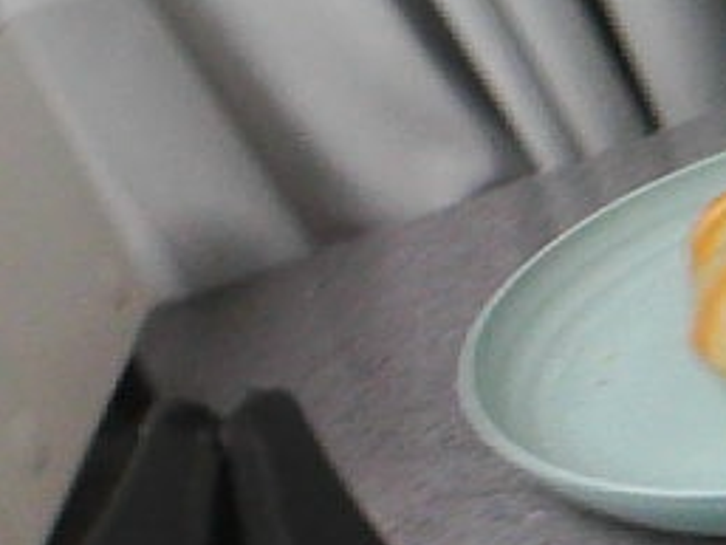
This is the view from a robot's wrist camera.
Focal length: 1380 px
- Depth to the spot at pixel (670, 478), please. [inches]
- 14.5 inches.
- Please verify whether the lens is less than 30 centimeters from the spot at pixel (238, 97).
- Nope.
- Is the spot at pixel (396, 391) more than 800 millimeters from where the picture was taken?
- Nope.
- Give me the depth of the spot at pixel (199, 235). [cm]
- 66.3 centimeters.
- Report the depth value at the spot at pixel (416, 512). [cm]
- 41.6 centimeters.
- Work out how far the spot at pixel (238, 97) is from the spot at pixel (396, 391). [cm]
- 22.8 centimeters.
